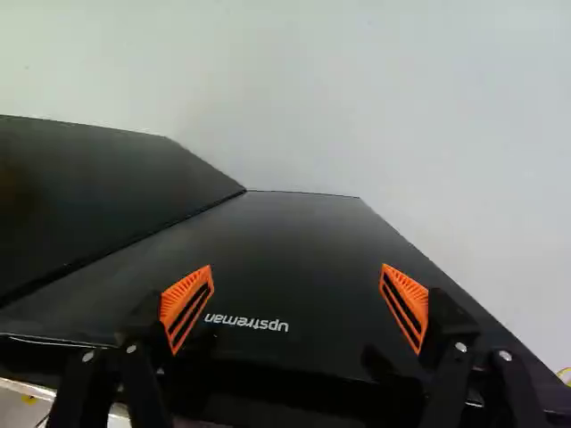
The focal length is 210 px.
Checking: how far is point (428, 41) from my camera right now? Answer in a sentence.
It's about 699 millimetres away.
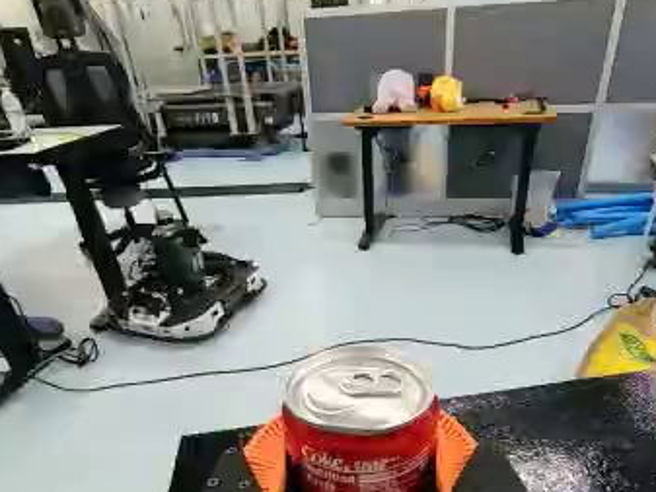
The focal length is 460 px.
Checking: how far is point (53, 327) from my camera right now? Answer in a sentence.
It's about 2106 millimetres away.
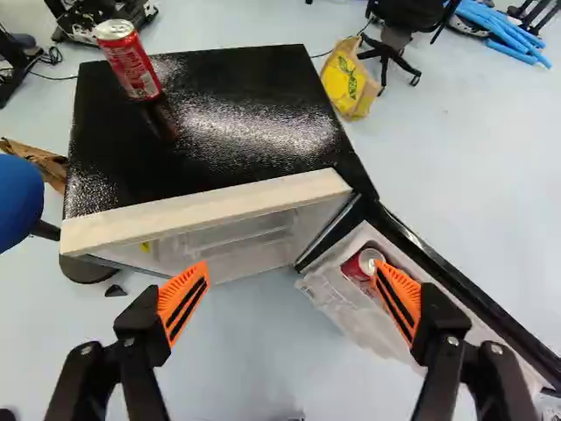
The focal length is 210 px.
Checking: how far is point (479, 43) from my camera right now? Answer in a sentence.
It's about 2152 millimetres away.
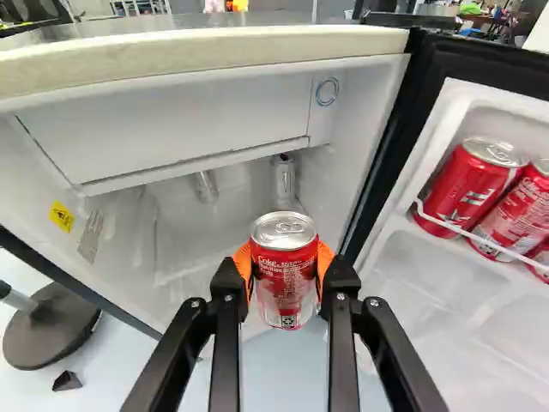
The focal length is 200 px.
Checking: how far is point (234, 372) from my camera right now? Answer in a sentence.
It's about 88 millimetres away.
